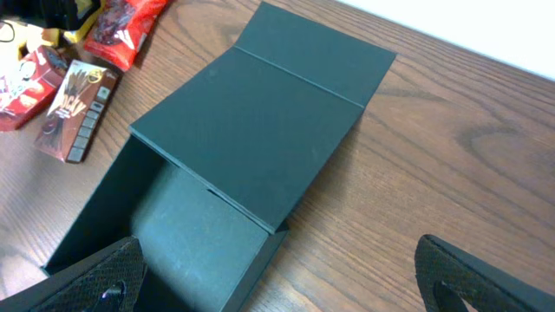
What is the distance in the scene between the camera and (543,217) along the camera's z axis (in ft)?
0.879

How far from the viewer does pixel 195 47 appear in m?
0.412

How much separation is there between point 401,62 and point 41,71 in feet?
1.694

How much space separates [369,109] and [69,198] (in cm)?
44.1

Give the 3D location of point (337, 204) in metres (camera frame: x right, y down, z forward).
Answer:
(0.071, 0.057, 0.318)

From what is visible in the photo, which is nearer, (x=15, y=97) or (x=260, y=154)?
(x=260, y=154)

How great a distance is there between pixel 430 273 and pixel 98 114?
46.7cm

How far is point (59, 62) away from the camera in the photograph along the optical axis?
44.3 centimetres

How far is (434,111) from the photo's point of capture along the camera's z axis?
0.312 meters

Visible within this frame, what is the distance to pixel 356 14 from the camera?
1.181 feet

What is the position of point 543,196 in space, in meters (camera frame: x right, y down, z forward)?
(0.261, 0.041, 0.271)

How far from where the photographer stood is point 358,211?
311 mm

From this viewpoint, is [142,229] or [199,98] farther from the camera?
[142,229]

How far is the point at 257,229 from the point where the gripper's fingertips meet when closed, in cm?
24.6

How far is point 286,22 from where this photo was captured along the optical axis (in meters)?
0.382

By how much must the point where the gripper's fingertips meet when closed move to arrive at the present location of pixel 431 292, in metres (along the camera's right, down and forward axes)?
(0.048, 0.008, -0.009)

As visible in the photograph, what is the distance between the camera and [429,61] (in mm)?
325

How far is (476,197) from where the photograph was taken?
0.935 ft

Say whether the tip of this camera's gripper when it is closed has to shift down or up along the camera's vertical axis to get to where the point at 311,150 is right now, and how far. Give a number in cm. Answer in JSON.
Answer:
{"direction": "up", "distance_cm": 3.9}

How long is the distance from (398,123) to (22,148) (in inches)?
22.55

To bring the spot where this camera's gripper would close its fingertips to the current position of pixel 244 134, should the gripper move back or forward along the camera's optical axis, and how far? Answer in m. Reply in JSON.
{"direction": "forward", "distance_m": 0.217}

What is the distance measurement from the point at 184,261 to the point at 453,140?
341mm

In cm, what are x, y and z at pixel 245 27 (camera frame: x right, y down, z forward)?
(-4.1, -18.0, 39.6)

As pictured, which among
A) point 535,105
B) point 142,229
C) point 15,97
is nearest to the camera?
point 535,105

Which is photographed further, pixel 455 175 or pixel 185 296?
pixel 185 296

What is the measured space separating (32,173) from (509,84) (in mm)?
662

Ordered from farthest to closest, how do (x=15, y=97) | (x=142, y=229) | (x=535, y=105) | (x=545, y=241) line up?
(x=15, y=97) > (x=142, y=229) > (x=535, y=105) > (x=545, y=241)
